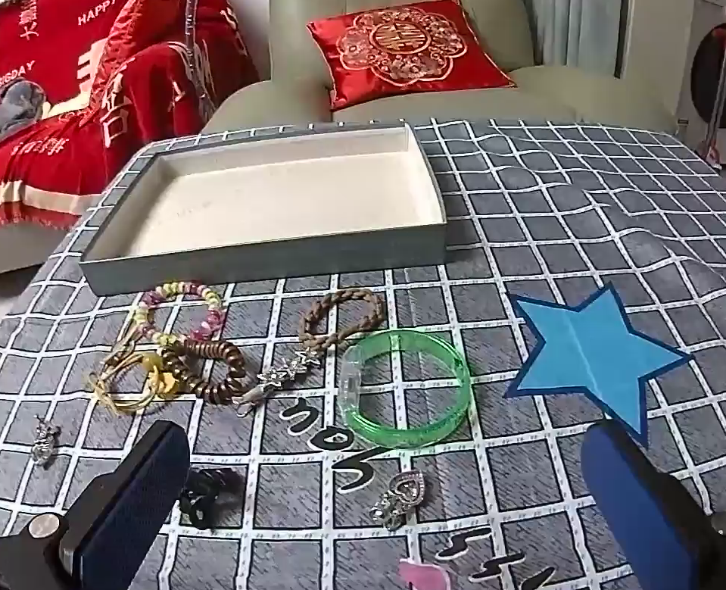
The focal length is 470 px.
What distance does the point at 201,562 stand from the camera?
186 millimetres

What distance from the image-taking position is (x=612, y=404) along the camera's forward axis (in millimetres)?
237

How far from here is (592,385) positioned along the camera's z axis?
0.249m

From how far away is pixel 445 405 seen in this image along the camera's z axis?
25.0 cm

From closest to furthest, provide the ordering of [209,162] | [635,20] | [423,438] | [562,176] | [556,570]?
[556,570]
[423,438]
[562,176]
[209,162]
[635,20]

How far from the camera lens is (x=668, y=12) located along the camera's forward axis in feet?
3.135

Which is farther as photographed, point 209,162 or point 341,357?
point 209,162

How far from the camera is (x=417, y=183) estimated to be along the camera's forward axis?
17.07 inches

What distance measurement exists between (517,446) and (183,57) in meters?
1.068

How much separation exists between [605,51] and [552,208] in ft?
3.383

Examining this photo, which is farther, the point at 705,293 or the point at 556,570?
the point at 705,293

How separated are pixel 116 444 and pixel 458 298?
24.1 centimetres

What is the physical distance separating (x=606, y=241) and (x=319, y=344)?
25.3 cm

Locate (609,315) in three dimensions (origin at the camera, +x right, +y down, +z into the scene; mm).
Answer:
(170, 14, 291)

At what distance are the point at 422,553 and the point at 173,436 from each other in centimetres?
14.2

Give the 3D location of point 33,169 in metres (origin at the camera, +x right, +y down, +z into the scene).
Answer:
(-0.851, -0.319, 0.949)

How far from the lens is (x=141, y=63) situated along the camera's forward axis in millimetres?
852

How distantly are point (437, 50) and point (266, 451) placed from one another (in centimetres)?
100.6

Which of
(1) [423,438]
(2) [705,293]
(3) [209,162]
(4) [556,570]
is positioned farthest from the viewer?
(3) [209,162]

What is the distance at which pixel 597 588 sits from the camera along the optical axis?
0.521 feet

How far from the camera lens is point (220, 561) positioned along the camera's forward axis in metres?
0.187

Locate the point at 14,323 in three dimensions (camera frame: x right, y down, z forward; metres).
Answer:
(-0.303, 0.025, 0.322)

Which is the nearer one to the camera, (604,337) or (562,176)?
(604,337)
